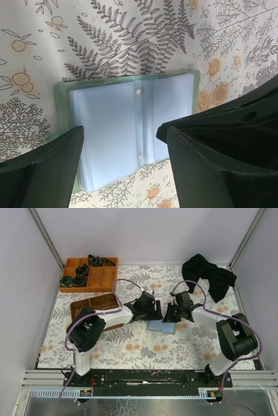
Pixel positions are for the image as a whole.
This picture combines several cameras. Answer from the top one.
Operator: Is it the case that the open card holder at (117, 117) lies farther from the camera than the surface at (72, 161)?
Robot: yes
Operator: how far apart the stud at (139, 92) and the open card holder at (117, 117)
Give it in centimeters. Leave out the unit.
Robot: 3.4
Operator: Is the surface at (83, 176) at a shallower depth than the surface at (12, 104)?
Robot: no
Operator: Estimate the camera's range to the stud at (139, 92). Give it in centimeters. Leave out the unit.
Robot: 18.2
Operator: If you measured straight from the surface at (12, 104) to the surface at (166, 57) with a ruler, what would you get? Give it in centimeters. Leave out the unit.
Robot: 14.8
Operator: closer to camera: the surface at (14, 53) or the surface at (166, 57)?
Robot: surface at (14, 53)
